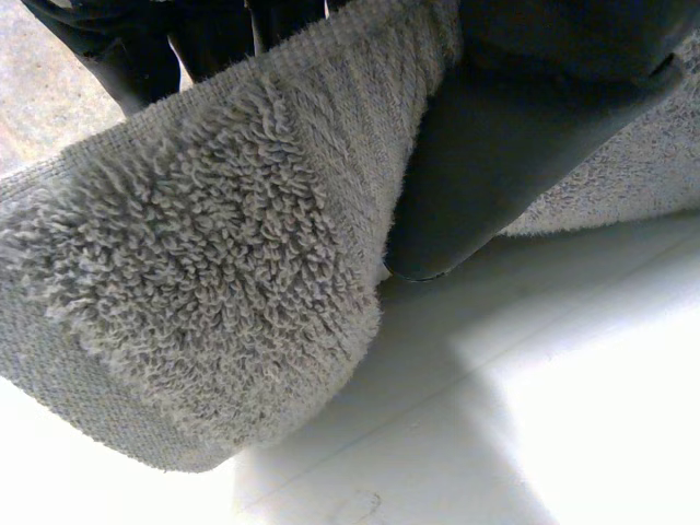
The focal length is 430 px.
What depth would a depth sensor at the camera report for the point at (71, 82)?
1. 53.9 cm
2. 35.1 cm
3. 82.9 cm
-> 1
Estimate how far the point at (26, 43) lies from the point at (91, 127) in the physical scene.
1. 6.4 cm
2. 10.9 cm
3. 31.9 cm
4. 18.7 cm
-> 2
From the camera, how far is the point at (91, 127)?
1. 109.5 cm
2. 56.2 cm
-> 2
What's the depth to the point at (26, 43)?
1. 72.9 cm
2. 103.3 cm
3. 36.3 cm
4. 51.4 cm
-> 4
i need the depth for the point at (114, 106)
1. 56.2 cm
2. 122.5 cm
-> 1
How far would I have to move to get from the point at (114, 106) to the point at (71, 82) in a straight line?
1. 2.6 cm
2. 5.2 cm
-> 2
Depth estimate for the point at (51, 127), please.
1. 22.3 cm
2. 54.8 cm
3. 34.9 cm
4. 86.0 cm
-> 2
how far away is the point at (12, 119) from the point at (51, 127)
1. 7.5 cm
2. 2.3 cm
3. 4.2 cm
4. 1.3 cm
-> 3
